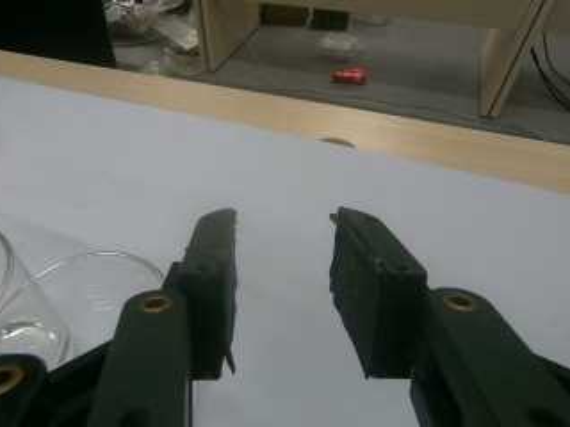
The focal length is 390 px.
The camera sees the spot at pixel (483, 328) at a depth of 0.064 m.
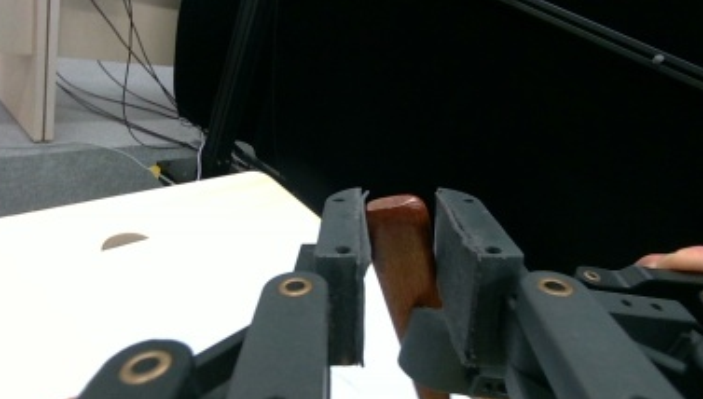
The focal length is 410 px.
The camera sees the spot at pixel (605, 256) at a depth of 0.986 m.
